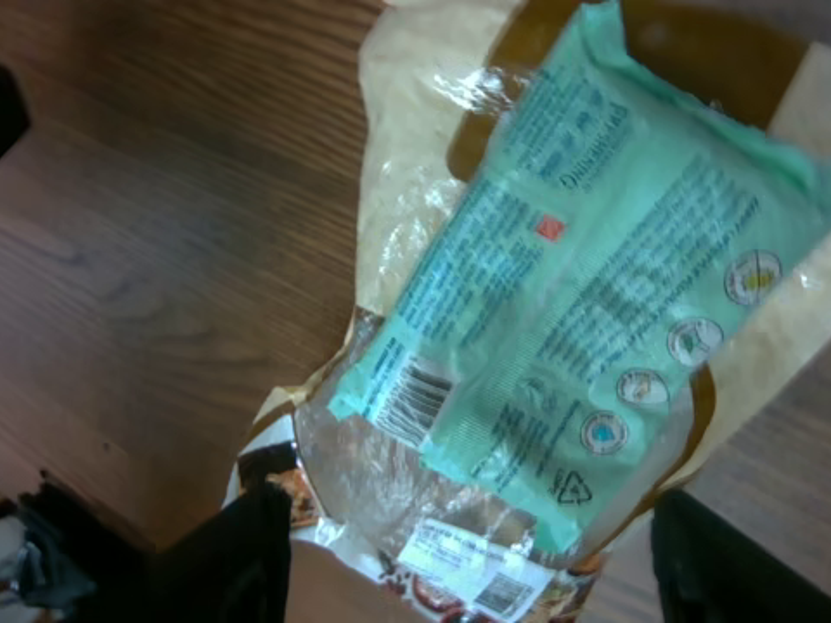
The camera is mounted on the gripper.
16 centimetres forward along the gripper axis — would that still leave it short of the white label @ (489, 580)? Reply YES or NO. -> NO
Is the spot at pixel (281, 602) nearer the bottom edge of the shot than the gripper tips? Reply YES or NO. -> YES.
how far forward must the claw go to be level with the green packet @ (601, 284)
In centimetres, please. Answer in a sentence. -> Measured along the approach axis, the fingertips are short of the green packet @ (601, 284) by 5.0 centimetres.
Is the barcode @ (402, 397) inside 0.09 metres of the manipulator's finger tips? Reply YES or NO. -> YES
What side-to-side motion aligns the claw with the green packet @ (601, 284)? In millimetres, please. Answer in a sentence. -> The arm's lateral step to align the jaws with the green packet @ (601, 284) is 28 millimetres right.
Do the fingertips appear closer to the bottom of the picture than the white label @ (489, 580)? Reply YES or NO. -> NO.
